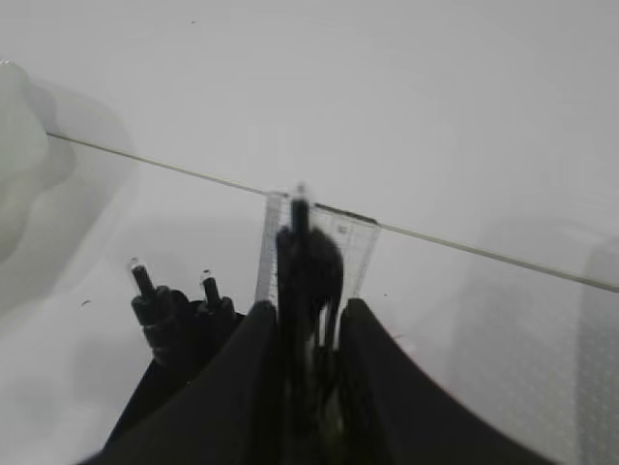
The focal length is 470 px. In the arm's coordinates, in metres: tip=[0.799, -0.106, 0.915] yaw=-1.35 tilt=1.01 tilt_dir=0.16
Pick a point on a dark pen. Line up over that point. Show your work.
Dark pen: pixel (301, 253)
Spot straight below the gripper: (307, 314)
Error right in the picture ≈ -0.003 m
Error up in the picture ≈ 0.007 m
Picture right, in the arm's axes = (cos(yaw), sin(yaw)) = (cos(-1.35), sin(-1.35)) = (0.219, -0.976)
Picture up, in the arm's axes = (-sin(yaw), cos(yaw)) = (0.976, 0.219)
Move = error right · picture right + error up · picture up = -0.003 · (0.219, -0.976) + 0.007 · (0.976, 0.219) = (0.006, 0.004) m
Target = tip + move = (0.799, -0.106) + (0.006, 0.004) = (0.805, -0.102) m
Distance to move = √(0.006² + 0.004²) = 0.007 m
Lined up to begin with (within 0.02 m)? 0.007 < 0.02, so yes
